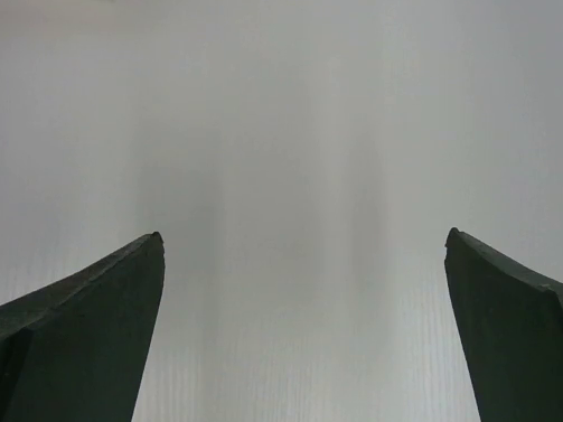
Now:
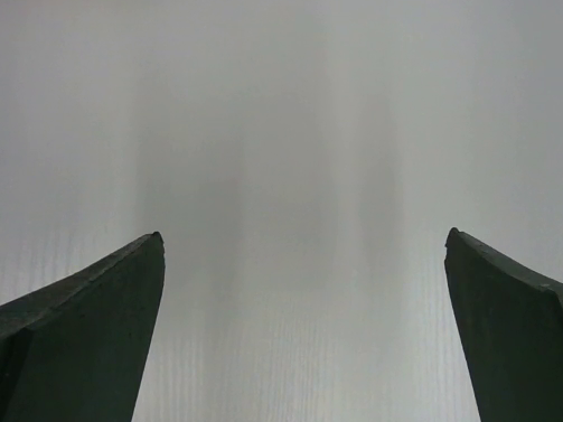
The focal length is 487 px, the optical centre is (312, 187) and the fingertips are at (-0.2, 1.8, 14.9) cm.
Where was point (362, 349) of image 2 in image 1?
[351, 357]
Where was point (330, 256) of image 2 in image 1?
[320, 267]
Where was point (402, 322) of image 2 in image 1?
[390, 331]
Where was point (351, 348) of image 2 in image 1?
[341, 356]
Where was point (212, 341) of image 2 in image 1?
[207, 348]
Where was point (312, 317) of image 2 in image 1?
[304, 325]
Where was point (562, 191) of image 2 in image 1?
[542, 204]
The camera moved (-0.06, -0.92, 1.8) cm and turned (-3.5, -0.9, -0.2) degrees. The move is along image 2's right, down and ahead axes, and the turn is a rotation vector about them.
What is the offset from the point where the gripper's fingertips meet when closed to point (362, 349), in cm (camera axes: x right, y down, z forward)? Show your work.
Same point in image 1: (351, 357)
Lens distortion: small
With the camera's turn undone = (351, 357) rotated by (3.5, 0.9, 0.2) degrees = (357, 325)
Parallax in y = 325 - 349 = -24 px
Pixels from centre = 325 - 187 = 138 px
Depth = (focal length × move down - pixels from centre × move ahead) / parallax = (487 × (-0.92) - 138 × 1.8) / (-24) = (-448.04 - 248.4) / (-24) = -696.44 / (-24) = 29.0 cm
Right of the camera = (x - centre x) × depth / focal length = (362 - 312) × 29.0 / 487 = 3.0 cm
Down from the camera = (y - centre y) × depth / focal length = (349 - 187) × 29.0 / 487 = 9.6 cm
From the fingertips = (right, down, depth) - fingertips = (3.0, 9.6, 29.0) - (-0.2, 1.8, 14.9) = (3.2, 7.8, 14.1) cm
Would the fingertips close on that exact spot? no
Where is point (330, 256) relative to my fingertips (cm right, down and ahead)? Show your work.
Same point in image 1: (320, 267)
Lens distortion: small
With the camera's turn undone = (320, 267) rotated by (3.5, 0.9, 0.2) degrees = (327, 237)
Parallax in y = 237 - 256 = -19 px
Pixels from centre = 237 - 187 = 50 px
Depth = (focal length × move down - pixels from centre × move ahead) / parallax = (487 × (-0.92) - 50 × 1.8) / (-19) = (-448.04 - 90) / (-19) = -538.04 / (-19) = 28.3 cm
Right of the camera = (x - centre x) × depth / focal length = (330 - 312) × 28.3 / 487 = 1.0 cm
Down from the camera = (y - centre y) × depth / focal length = (256 - 187) × 28.3 / 487 = 4.0 cm
From the fingertips = (right, down, depth) - fingertips = (1.0, 4.0, 28.3) - (-0.2, 1.8, 14.9) = (1.2, 2.2, 13.4) cm
Would the fingertips close on that exact spot? no
